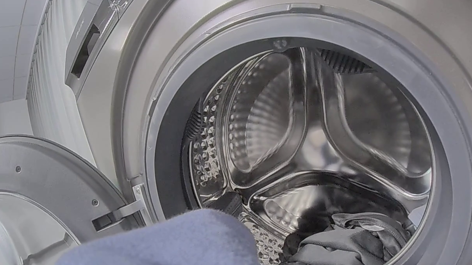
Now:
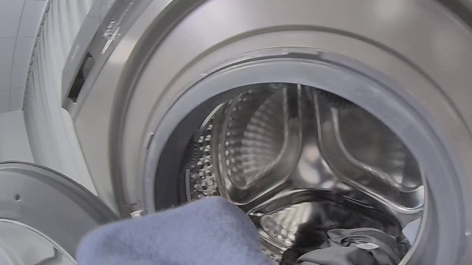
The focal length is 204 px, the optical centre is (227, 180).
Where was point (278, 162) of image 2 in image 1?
[282, 145]
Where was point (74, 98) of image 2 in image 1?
[77, 74]
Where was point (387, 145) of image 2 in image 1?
[393, 133]
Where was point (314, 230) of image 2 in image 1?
[317, 215]
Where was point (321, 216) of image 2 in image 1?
[325, 202]
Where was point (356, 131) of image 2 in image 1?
[363, 116]
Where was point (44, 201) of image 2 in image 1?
[44, 173]
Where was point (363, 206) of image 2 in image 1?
[369, 190]
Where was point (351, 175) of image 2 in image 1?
[356, 158]
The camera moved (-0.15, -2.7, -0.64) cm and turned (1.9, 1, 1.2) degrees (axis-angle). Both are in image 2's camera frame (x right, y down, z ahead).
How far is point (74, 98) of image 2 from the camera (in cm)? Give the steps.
Match in image 1: (77, 74)
Lens distortion: too large to triangulate
Depth by eye ≈ 28.4 cm
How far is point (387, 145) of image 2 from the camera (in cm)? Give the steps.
Match in image 1: (393, 133)
Lens distortion: too large to triangulate
Depth by eye ≈ 32.9 cm
